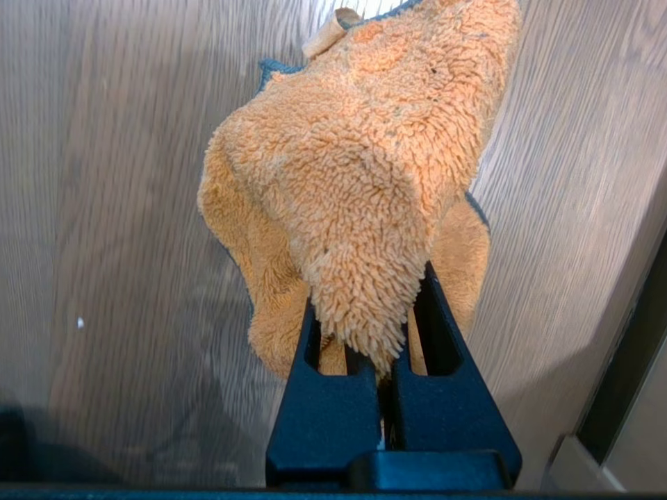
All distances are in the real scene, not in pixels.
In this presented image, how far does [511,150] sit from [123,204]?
0.398 metres

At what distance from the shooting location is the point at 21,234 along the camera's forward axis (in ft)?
1.468

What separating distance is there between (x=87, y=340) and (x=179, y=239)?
156mm

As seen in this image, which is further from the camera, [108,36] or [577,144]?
[577,144]

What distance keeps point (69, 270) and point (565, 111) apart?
53.7cm

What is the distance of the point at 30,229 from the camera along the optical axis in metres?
0.447

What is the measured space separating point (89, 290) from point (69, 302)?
0.027 meters

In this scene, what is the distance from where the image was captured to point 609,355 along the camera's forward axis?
1.699 ft

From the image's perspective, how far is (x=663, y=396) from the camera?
43.6 cm

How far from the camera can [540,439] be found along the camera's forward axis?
1.811 feet

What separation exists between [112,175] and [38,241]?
106mm

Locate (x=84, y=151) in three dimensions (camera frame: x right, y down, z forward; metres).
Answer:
(-0.243, -0.097, 0.430)

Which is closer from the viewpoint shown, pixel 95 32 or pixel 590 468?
pixel 95 32

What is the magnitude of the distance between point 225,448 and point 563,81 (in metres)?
0.545

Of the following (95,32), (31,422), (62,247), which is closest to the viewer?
(95,32)

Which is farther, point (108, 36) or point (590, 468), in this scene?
point (590, 468)

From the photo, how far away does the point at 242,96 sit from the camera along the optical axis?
0.427 m

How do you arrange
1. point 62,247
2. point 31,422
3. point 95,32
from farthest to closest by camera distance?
point 31,422
point 62,247
point 95,32

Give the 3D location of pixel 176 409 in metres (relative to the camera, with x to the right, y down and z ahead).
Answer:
(-0.180, 0.182, 0.506)

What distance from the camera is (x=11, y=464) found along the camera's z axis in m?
0.466

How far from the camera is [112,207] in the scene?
446mm

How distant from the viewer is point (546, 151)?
0.460m

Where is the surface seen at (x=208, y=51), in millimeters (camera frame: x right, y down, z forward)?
(-118, -186, 415)
